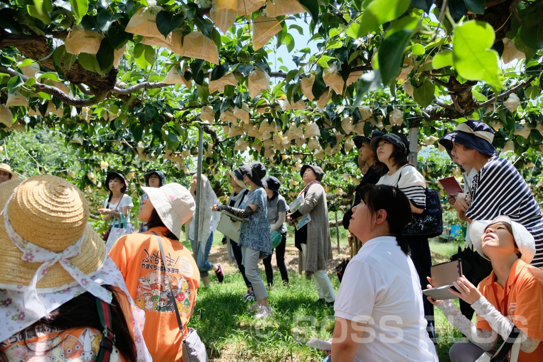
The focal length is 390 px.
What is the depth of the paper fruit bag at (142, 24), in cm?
146.1
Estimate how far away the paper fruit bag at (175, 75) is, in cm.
218.9
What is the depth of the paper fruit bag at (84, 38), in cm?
155.8
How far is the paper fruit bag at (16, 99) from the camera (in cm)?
241.8
